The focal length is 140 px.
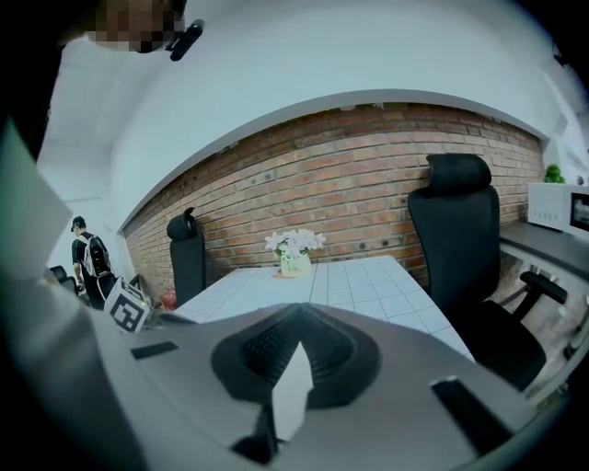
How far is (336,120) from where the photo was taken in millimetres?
527

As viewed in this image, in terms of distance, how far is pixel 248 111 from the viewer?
466 millimetres

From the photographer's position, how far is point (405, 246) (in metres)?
0.568

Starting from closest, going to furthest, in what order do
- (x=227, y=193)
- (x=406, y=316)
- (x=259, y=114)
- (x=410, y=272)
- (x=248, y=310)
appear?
(x=406, y=316)
(x=248, y=310)
(x=259, y=114)
(x=410, y=272)
(x=227, y=193)

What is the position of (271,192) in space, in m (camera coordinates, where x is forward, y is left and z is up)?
(0.666, 0.144, 0.205)

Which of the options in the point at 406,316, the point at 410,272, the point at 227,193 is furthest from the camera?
the point at 227,193

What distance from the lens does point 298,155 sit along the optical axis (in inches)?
23.67

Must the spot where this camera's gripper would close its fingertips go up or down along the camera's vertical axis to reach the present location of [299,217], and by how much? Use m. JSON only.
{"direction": "up", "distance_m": 0.131}

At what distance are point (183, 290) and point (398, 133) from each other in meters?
1.428

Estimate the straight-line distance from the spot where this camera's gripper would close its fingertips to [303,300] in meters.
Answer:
0.311

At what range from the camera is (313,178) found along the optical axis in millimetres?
609

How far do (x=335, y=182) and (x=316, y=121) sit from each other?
31.3 centimetres

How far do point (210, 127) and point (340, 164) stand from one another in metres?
0.670

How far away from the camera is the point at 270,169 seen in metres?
0.643

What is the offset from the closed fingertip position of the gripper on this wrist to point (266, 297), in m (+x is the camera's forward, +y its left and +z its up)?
(0.319, 0.103, -0.158)

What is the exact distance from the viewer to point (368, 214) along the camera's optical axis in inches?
23.02

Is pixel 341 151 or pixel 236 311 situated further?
pixel 341 151

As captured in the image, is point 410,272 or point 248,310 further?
point 410,272

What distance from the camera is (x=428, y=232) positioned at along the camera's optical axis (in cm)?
42.5

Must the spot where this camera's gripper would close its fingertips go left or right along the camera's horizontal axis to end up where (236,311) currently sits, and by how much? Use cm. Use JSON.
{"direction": "left", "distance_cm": 18.6}

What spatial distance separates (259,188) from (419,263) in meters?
0.898

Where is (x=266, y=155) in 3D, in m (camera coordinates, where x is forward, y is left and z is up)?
(0.632, 0.168, 0.397)

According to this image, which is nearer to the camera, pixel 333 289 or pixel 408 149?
pixel 333 289

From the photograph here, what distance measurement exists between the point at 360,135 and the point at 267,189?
51.2cm

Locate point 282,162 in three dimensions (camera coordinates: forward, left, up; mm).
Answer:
(623, 82, 345)

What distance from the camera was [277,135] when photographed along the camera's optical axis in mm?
599

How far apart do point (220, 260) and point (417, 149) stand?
4.150 feet
